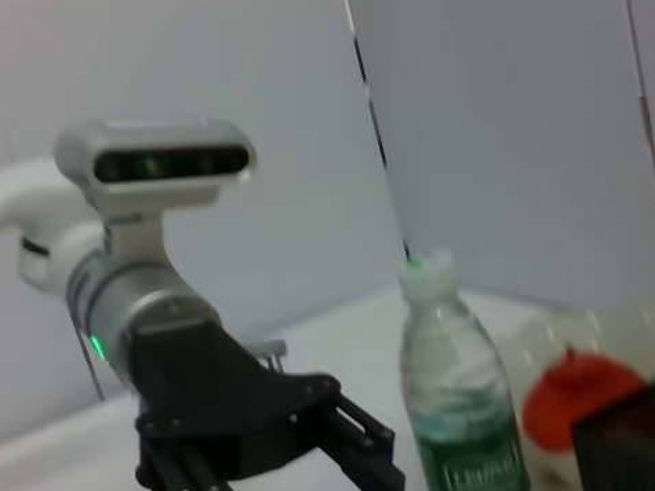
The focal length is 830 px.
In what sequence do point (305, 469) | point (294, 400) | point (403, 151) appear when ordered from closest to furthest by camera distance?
1. point (294, 400)
2. point (305, 469)
3. point (403, 151)

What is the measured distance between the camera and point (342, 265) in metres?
1.034

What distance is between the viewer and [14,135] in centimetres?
86.4

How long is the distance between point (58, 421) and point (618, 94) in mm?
653

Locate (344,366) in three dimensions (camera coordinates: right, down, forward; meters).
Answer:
(0.016, 0.120, 0.828)

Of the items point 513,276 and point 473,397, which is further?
point 513,276

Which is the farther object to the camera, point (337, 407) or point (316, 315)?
point (316, 315)

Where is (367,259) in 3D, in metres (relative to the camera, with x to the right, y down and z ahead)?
(0.050, 0.018, 1.047)

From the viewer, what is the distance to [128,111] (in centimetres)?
90.7

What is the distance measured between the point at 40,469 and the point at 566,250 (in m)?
0.532

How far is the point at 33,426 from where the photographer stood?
903 millimetres

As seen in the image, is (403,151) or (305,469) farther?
(403,151)

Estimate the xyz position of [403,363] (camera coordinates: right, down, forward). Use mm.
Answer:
(44, 68, 481)

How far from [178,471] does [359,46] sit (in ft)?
2.456

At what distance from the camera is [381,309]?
970 mm

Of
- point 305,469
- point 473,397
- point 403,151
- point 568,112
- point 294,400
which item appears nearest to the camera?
point 294,400

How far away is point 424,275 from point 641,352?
10.45 inches

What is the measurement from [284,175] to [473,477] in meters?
0.578

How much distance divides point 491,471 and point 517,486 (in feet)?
0.078

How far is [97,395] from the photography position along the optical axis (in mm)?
929

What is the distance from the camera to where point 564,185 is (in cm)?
76.9

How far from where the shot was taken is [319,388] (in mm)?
379

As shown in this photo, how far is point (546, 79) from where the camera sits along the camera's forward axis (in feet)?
2.451
